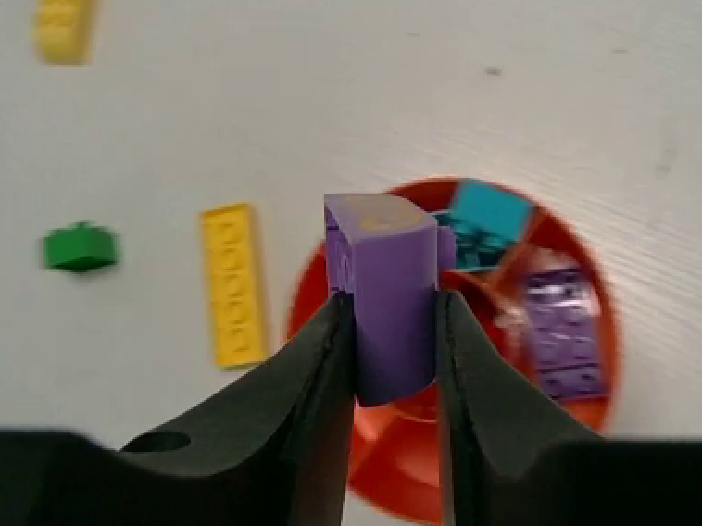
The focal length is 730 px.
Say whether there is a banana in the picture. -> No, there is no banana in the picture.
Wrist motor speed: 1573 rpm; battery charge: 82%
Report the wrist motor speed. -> The wrist motor speed is 1573 rpm.
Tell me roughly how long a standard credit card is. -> A standard credit card is about 8.6 centimetres long.
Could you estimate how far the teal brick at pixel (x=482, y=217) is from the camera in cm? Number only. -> 31.0
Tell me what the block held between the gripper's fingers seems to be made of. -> It seems to be made of plastic.
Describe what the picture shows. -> A dark gripper holds a purple block above a round red-orange container with teal and purple blocks in it, while yellow and green blocks lie on a pale surface nearby.
